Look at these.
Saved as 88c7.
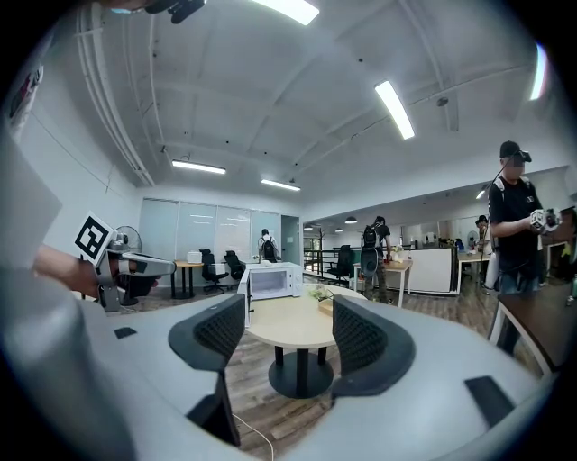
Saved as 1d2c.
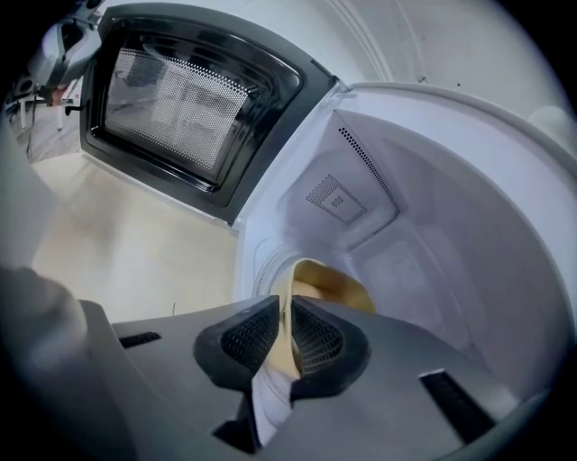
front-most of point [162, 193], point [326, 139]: point [326, 139]
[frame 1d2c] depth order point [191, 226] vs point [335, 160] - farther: point [191, 226]
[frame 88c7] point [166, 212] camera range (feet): 10.2
